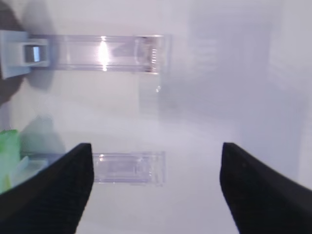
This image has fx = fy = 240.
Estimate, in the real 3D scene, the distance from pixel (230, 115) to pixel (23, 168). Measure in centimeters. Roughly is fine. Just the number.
21
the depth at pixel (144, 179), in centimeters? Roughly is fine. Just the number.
27
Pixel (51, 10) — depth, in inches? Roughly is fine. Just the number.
9
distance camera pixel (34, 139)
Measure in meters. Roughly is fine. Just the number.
0.26
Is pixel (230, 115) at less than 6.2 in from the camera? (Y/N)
N
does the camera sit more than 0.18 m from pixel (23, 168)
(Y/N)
Y
